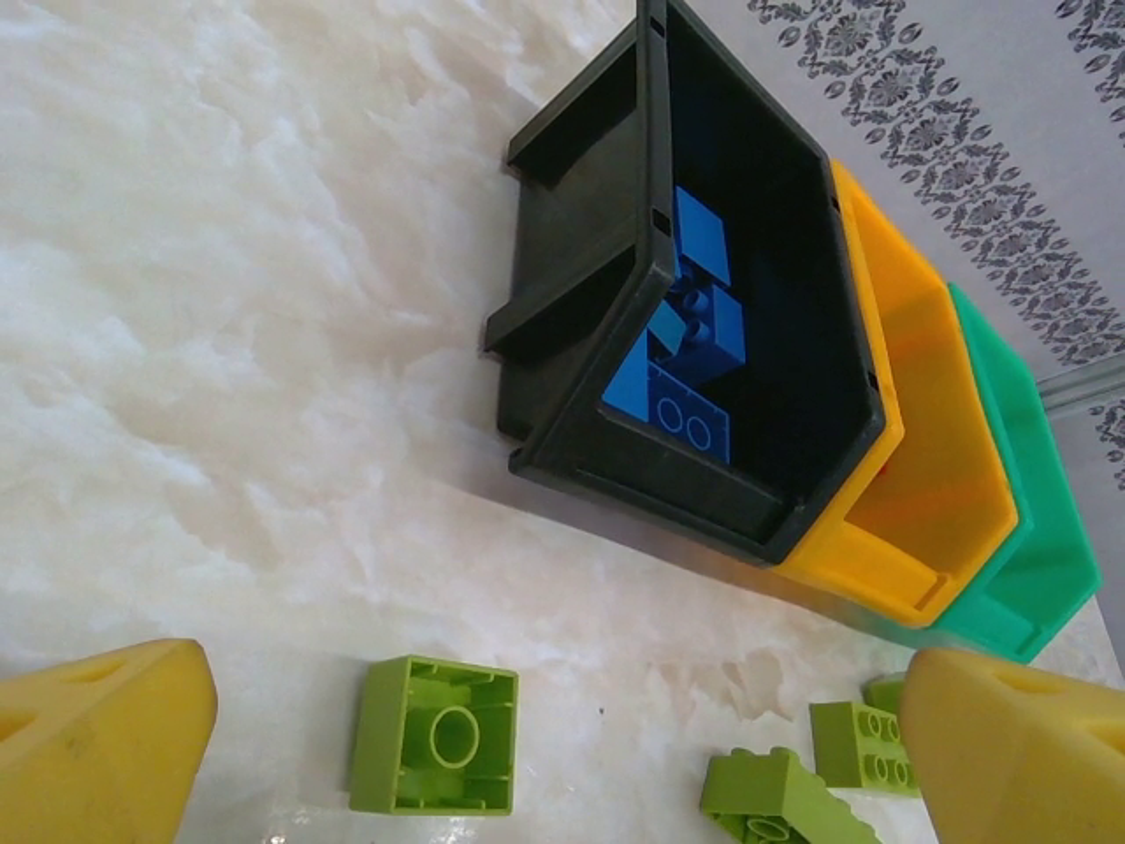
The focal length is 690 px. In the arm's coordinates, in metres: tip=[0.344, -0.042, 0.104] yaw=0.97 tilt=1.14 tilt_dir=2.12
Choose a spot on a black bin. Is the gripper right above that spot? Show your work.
Black bin: pixel (580, 315)
Where the gripper would land: (281, 731)
Error right in the image ≈ 0.044 m
Error up in the image ≈ 0.111 m
Image right, in the arm's axes = (cos(yaw), sin(yaw)) = (cos(0.97), sin(0.97)) = (0.565, 0.825)
Image up, in the arm's axes = (-sin(yaw), cos(yaw)) = (-0.825, 0.565)
Move = error right * image right + error up * image up = 0.044 * (0.565, 0.825) + 0.111 * (-0.825, 0.565) = (-0.067, 0.099) m
Target = tip + move = (0.344, -0.042) + (-0.067, 0.099) = (0.277, 0.057) m
Length of the move = sqrt((-0.067)^2 + 0.099^2) = 0.120 m
Lined up (within 0.02 m)? 0.120 >= 0.02, so no
